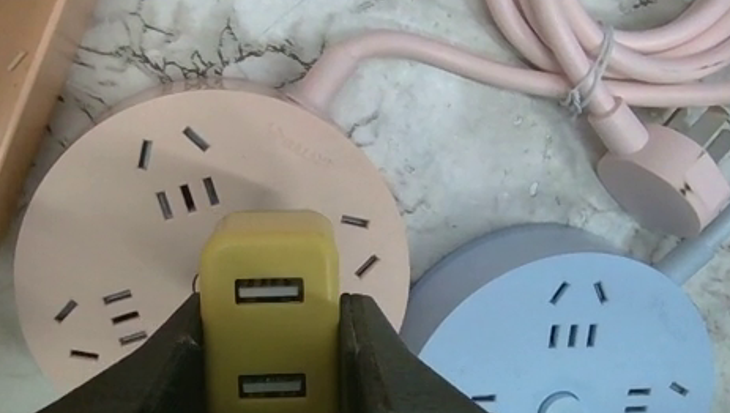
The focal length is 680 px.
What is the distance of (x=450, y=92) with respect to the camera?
216 mm

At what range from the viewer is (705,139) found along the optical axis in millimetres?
213

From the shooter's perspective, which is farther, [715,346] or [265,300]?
[715,346]

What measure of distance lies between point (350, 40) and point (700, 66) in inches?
4.08

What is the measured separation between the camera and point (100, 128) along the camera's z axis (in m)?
0.167

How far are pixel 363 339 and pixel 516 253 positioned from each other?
0.109 meters

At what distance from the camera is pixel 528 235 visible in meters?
0.220

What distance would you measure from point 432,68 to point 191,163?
0.270 ft

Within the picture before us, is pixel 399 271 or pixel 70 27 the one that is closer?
pixel 70 27

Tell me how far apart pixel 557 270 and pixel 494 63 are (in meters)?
0.064

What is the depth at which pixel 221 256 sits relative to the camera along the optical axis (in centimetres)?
12.1

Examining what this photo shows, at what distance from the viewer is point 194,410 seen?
10.7 cm

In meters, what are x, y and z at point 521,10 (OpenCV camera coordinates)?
(0.046, -0.058, 0.207)

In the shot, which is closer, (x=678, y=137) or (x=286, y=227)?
(x=286, y=227)

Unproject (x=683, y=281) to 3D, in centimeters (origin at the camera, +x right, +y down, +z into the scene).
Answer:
(10.4, 2.5, 23.0)

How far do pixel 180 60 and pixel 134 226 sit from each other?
52mm

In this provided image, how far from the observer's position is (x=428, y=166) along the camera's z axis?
0.724 feet

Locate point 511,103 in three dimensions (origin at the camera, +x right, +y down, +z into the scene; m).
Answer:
(0.046, -0.033, 0.222)

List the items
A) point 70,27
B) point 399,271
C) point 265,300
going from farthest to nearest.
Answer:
point 399,271 > point 70,27 > point 265,300

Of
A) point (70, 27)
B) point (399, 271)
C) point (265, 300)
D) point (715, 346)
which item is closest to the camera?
point (265, 300)

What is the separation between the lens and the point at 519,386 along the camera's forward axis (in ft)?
0.701

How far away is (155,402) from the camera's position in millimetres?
84

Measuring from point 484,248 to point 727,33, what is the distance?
0.096 m
